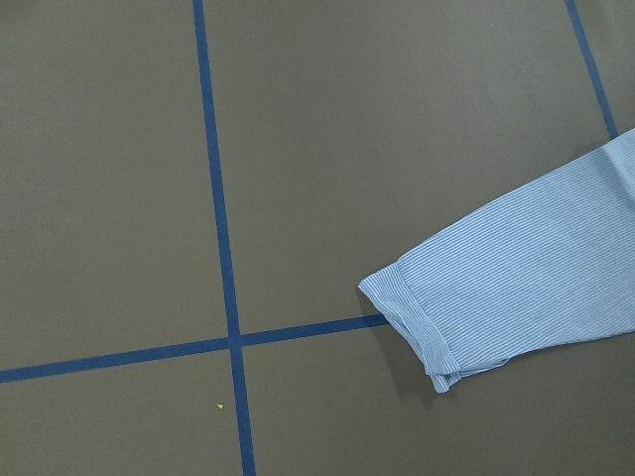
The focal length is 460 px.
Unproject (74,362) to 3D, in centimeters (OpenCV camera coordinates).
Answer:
(-19.9, 10.0, 37.8)

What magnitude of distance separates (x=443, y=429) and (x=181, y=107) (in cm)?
37.2

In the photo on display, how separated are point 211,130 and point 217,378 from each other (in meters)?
0.224

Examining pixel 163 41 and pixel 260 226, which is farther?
pixel 163 41

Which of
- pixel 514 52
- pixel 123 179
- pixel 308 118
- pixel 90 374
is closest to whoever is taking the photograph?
pixel 90 374

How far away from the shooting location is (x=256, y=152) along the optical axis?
1.417ft

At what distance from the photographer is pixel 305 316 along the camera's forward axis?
0.401 m

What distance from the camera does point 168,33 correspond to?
454mm

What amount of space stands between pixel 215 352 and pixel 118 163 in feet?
0.633

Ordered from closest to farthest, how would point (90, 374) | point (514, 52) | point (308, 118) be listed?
1. point (90, 374)
2. point (308, 118)
3. point (514, 52)

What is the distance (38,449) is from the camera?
1.186 feet

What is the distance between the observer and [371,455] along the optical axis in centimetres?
37.9

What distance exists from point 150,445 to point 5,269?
0.634 feet

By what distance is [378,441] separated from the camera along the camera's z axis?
0.382 metres

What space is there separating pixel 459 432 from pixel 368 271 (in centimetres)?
15.6

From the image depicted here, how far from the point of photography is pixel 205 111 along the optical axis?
1.436 ft

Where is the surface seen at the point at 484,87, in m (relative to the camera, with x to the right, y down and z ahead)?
(0.168, -0.155, 0.466)

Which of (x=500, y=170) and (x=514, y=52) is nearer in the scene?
(x=500, y=170)

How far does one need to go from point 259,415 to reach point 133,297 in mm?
145

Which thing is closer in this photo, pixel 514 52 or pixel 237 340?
pixel 237 340

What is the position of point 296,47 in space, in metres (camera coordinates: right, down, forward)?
(-0.022, -0.193, 0.461)

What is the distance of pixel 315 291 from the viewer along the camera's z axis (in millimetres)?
407

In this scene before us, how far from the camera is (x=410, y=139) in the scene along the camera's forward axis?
1.466 ft
